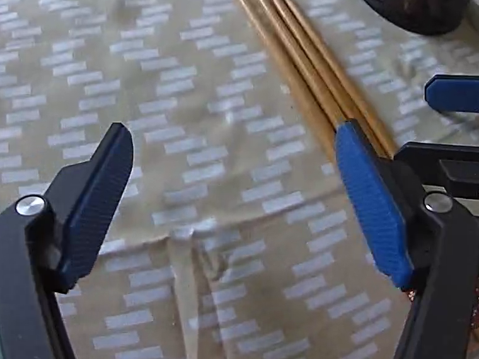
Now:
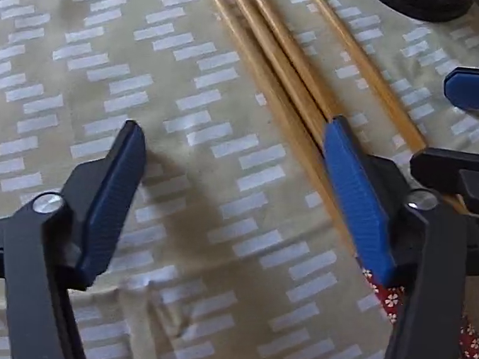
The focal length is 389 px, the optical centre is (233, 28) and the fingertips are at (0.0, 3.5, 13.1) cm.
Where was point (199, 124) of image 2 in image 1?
[235, 106]
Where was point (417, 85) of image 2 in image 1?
[412, 84]
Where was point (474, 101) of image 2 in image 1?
[452, 101]
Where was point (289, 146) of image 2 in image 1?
[308, 126]
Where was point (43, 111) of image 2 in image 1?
[102, 93]
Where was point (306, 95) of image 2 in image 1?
[322, 86]
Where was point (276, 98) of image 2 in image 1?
[298, 88]
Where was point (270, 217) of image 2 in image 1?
[293, 181]
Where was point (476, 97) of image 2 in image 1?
[454, 97]
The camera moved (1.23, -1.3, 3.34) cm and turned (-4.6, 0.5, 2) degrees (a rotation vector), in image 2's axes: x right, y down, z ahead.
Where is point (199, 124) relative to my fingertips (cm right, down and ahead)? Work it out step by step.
In image 1: (235, 106)
Lens distortion: small
Corrected for the turn = (235, 106) rotated by (4.6, -0.5, -2) degrees = (234, 74)
Parallax in y = 74 - 124 = -50 px
Pixels from centre = 74 - 28 = 46 px
Depth = (focal length * move down - pixels from centre * move ahead) / parallax = (389 * (-1.3) - 46 * 3.34) / (-50) = (-505.7 - 153.64) / (-50) = -659.34 / (-50) = 13.2 cm
Right of the camera = (x - centre x) * depth / focal length = (199 - 233) * 13.2 / 389 = -1.2 cm
Down from the camera = (y - centre y) * depth / focal length = (124 - 28) * 13.2 / 389 = 3.3 cm
Offset = (right, down, depth) - fingertips = (-1.2, 3.3, 13.2) - (0.0, 3.5, 13.1) = (-1.2, -0.2, 0.1) cm
Would the fingertips close on that exact spot? yes
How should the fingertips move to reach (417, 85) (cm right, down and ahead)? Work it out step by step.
In image 1: (412, 84)
Lens distortion: large, but it mostly cancels out here
Corrected for the turn = (412, 84) rotated by (4.6, -0.5, -2) degrees = (408, 46)
Parallax in y = 46 - 85 = -39 px
Pixels from centre = 46 - 28 = 18 px
Depth = (focal length * move down - pixels from centre * move ahead) / parallax = (389 * (-1.3) - 18 * 3.34) / (-39) = (-505.7 - 60.12) / (-39) = -565.82 / (-39) = 14.5 cm
Right of the camera ≈ 7.5 cm
Down from the camera ≈ 2.3 cm
Offset = (right, down, depth) - fingertips = (7.5, 2.3, 14.5) - (0.0, 3.5, 13.1) = (7.5, -1.2, 1.4) cm
Would the fingertips close on that exact spot? no
